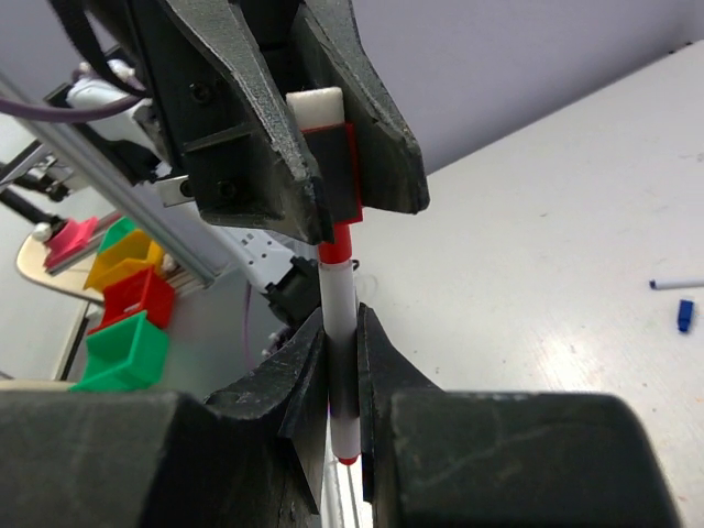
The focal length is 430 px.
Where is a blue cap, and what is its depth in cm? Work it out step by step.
Location: (684, 316)
Endpoints: (683, 332), (687, 299)
Size in the image = √((687 - 683)² + (332 - 299)²) = 33 px
Physical size ≈ 3.7 cm
Depth = focal length × physical size / size in the image = 430 × 3.7 / 33 = 48.2 cm
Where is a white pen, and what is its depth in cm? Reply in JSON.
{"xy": [340, 292], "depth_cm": 11.1}
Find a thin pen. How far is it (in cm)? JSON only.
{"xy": [673, 283], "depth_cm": 48.5}
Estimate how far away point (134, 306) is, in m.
0.931
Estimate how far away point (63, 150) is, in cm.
67.2
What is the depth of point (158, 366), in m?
0.798
